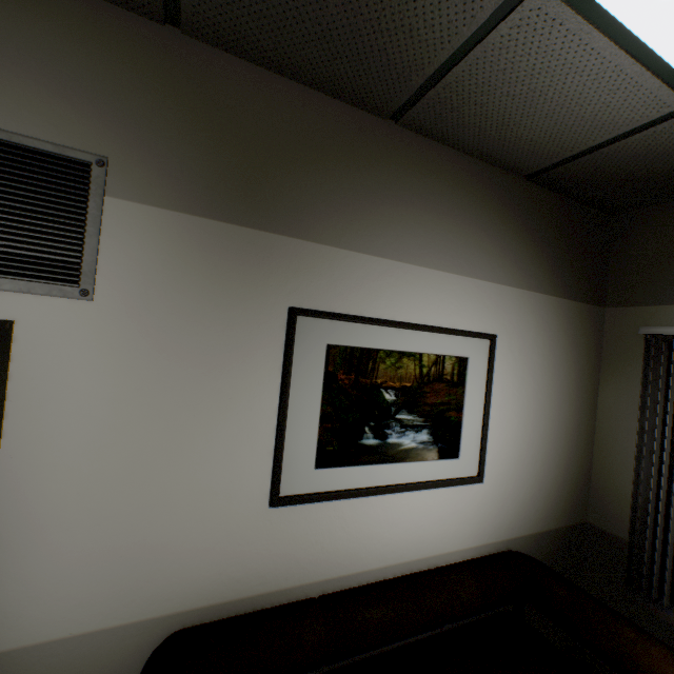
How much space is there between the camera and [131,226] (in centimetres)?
126

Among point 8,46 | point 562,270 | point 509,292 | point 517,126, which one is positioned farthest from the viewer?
point 562,270

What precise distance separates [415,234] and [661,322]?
72.3 inches

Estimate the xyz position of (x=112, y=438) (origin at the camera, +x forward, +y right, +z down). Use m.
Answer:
(1.26, -0.84, 0.38)

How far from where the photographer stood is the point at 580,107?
4.89ft

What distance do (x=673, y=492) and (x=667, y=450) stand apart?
0.24 meters

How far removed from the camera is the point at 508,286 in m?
2.10

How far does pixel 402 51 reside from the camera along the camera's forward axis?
1.29 metres

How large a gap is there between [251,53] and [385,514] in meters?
2.21

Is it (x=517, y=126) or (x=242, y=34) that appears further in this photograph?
(x=517, y=126)

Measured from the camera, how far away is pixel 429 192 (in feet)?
5.99

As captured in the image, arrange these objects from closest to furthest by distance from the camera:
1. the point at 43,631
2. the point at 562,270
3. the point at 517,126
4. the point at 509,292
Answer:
the point at 43,631 < the point at 517,126 < the point at 509,292 < the point at 562,270

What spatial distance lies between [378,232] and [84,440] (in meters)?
1.52

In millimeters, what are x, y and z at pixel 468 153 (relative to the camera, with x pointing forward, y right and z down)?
(1909, 743, -1041)

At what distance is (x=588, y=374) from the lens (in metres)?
2.47

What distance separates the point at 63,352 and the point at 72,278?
26cm

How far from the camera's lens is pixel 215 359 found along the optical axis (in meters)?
1.40

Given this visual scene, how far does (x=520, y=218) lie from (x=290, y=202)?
1.51m

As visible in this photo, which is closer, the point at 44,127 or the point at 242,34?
the point at 44,127

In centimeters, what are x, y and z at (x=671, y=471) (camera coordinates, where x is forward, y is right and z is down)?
(219, 217, 87)

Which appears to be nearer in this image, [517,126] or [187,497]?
[187,497]

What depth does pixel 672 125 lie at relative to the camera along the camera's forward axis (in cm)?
154

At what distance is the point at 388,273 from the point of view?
173 cm
